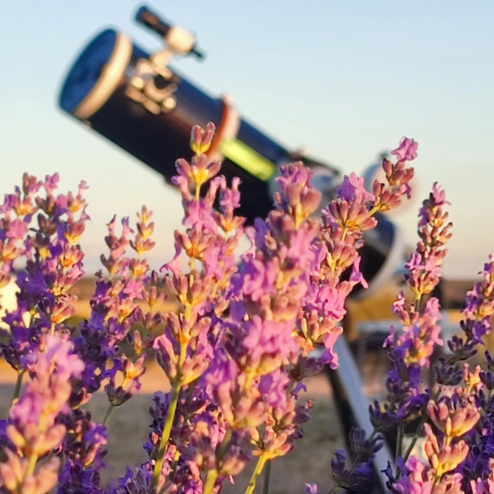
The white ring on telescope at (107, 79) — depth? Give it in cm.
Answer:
217.4cm
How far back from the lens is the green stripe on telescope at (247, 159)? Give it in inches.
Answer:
90.5in
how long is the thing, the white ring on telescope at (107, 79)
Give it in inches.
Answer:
7.0in
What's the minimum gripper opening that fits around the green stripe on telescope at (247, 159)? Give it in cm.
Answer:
4.3cm
